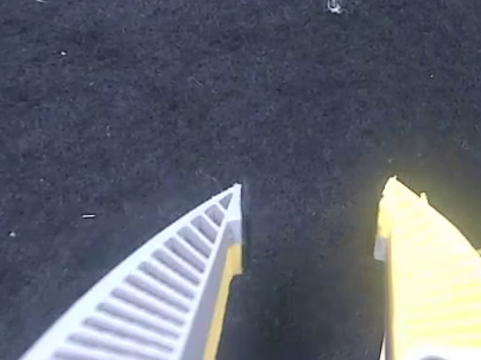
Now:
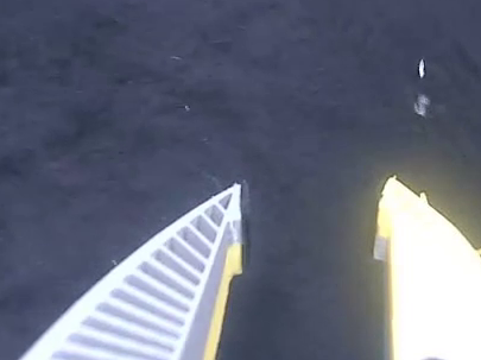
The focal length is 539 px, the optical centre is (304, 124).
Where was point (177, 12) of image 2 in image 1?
out of view
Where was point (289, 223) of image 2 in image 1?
[209, 154]
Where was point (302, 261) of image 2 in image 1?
hidden
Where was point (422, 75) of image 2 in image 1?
out of view
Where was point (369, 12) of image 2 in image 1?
out of view
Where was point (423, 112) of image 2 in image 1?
[340, 9]
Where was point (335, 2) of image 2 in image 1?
out of view
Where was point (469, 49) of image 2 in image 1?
out of view
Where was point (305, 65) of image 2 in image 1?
out of view
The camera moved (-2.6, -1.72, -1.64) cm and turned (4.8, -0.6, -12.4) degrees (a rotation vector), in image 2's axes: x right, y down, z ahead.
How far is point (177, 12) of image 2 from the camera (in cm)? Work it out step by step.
In image 1: out of view, so can't triangulate
Estimated depth ≈ 19.2 cm
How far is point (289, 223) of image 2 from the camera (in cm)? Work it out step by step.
In image 1: (209, 154)
Lens distortion: small
Corrected for the turn = (209, 154) rotated by (-4.8, 0.6, 12.4) degrees = (205, 178)
Shift in x = 205 - 289 = -84 px
Pixels from centre = 205 - 304 = -99 px
Depth = (focal length * move right - pixels from centre * move ahead) / shift = (539 * (-2.6) - (-99) * (-1.64)) / (-84) = (-1401.4 - 162.36) / (-84) = -1563.76 / (-84) = 18.6 cm
